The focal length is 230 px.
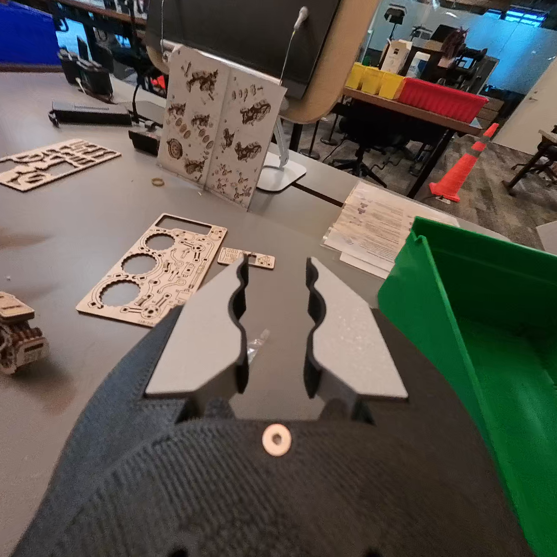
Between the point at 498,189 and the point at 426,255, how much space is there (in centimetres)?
422.5

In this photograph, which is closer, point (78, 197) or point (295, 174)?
point (78, 197)

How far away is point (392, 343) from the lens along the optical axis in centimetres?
7.7

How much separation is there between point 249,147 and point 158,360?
1.114 feet

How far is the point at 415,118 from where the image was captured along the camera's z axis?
135.9 centimetres

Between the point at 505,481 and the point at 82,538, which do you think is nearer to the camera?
the point at 82,538

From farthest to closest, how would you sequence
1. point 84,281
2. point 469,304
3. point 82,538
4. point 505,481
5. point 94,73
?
point 94,73
point 469,304
point 84,281
point 505,481
point 82,538

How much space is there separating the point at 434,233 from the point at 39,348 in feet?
1.103

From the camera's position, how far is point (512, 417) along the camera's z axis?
21.2cm

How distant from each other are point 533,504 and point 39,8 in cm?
416.1

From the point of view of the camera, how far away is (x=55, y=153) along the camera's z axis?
0.374m

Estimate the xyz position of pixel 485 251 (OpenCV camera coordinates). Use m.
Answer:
(0.206, -0.026, 0.233)

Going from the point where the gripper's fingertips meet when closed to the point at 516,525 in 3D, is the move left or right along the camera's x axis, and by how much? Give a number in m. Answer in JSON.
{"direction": "right", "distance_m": 0.043}

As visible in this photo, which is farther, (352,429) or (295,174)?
(295,174)

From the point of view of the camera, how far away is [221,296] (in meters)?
0.098

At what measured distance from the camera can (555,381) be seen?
24.4cm

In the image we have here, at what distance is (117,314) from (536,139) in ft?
24.173

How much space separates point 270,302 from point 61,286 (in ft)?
0.653

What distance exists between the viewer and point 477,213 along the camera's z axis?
239.7 cm

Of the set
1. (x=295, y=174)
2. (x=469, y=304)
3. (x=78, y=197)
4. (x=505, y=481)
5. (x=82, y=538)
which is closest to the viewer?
(x=82, y=538)

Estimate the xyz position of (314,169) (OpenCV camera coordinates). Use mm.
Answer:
(82, -251, 537)

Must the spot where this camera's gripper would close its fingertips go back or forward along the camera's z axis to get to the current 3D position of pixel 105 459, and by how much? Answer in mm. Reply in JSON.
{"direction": "back", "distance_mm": 103}

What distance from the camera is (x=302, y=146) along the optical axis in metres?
2.891

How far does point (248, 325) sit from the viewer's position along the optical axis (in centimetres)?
22.9

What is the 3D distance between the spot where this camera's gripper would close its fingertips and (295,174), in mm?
393

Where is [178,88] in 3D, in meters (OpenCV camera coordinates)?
(-0.141, -0.268, 0.330)

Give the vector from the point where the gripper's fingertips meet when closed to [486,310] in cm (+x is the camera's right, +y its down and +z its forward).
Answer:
(24.5, 5.2, 12.3)
